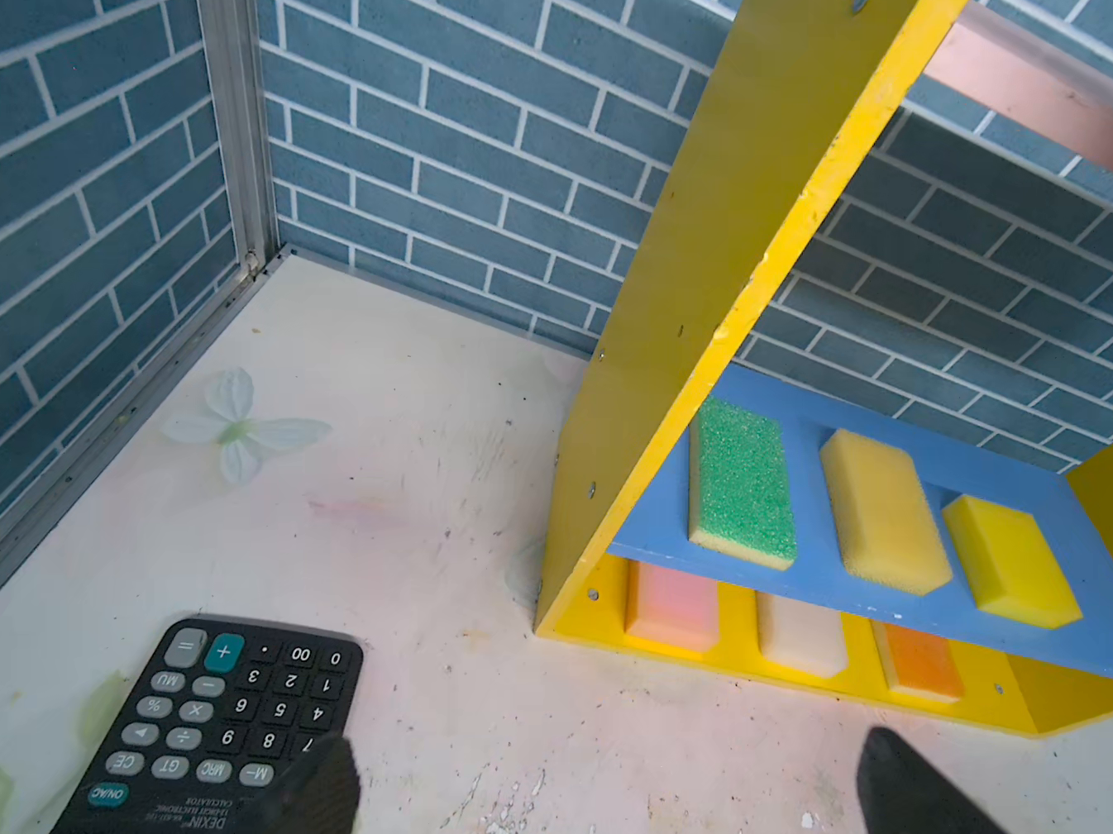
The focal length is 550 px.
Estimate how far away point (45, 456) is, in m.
0.430
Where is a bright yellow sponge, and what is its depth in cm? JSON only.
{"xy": [1005, 555], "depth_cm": 41.8}
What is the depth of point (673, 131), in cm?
50.8
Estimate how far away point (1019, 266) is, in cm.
55.7
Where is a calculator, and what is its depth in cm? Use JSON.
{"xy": [239, 695], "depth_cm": 33.9}
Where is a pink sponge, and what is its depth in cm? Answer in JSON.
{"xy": [669, 617], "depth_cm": 44.2}
